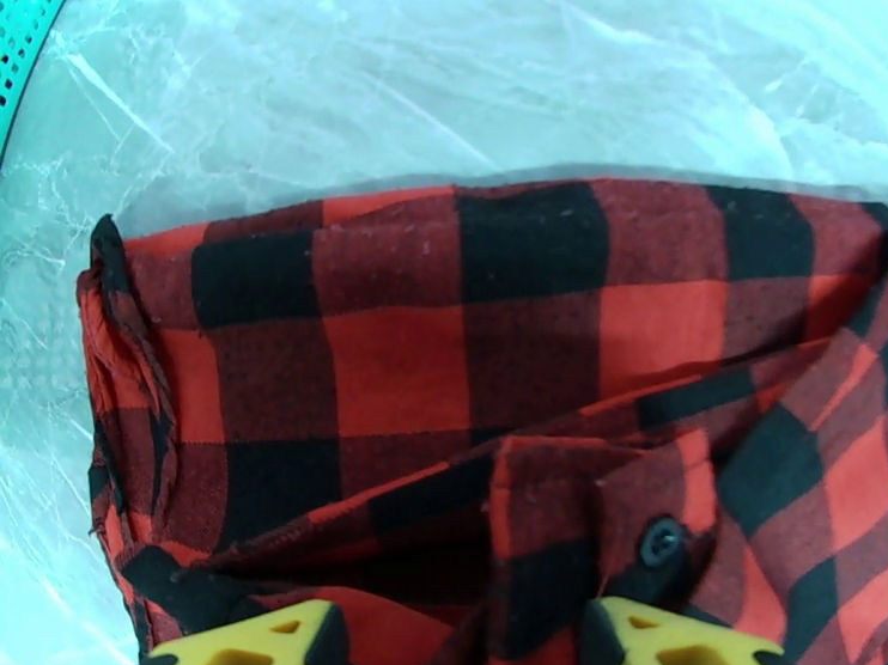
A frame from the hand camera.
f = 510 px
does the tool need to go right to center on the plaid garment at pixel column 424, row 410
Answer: No
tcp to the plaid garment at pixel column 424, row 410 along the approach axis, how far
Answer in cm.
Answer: 6.6 centimetres
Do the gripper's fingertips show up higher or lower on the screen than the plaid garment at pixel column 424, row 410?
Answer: Lower
